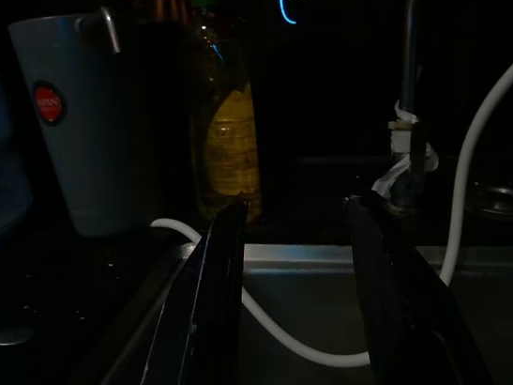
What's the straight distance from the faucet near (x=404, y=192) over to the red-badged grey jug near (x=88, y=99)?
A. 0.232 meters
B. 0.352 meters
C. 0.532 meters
B
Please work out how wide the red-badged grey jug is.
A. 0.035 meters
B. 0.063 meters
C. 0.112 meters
C
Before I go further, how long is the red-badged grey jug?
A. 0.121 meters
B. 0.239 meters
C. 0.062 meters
B
